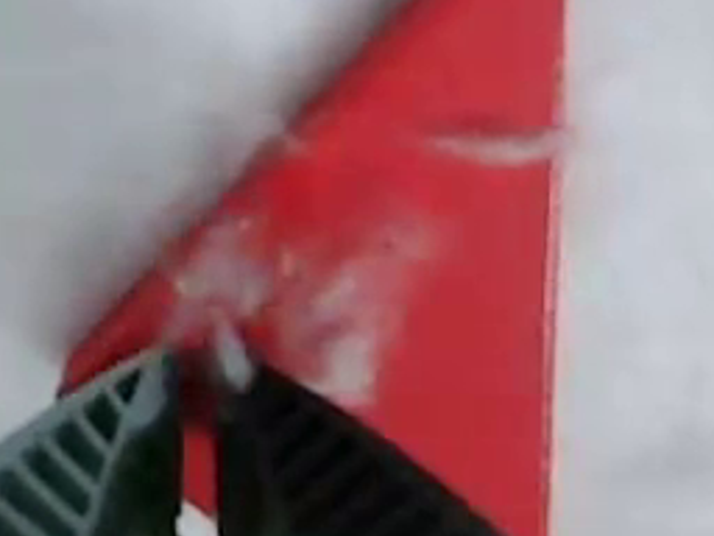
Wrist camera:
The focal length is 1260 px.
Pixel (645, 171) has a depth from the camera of 120 millimeters.
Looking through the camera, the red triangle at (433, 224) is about 115 millimeters away.
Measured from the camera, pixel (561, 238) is 122 millimeters away.
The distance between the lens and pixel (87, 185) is 116 millimeters.
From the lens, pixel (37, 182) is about 115 millimeters away.
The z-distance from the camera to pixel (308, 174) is 113 millimeters.
